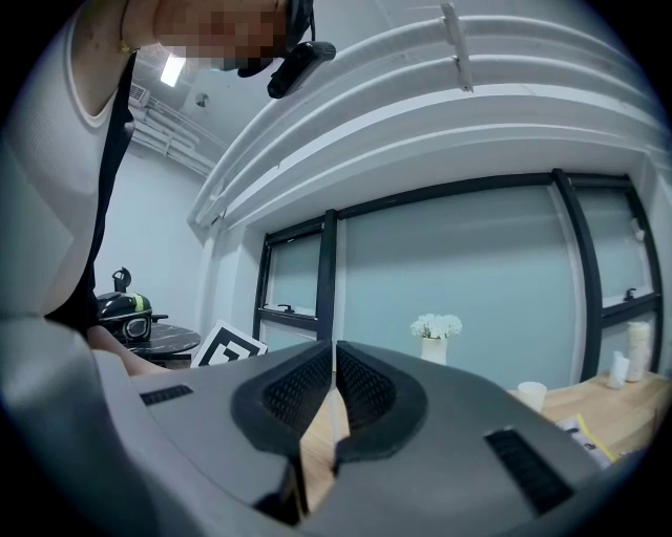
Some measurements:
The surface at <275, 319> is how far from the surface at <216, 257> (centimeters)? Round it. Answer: 122 centimeters
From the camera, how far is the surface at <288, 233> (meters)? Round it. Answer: 1.51 meters
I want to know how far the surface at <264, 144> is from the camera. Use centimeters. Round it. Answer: 161 centimeters
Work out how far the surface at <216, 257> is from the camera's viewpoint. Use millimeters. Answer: 1751 millimeters
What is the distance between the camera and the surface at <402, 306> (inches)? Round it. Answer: 35 inches
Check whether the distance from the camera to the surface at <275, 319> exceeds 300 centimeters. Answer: no
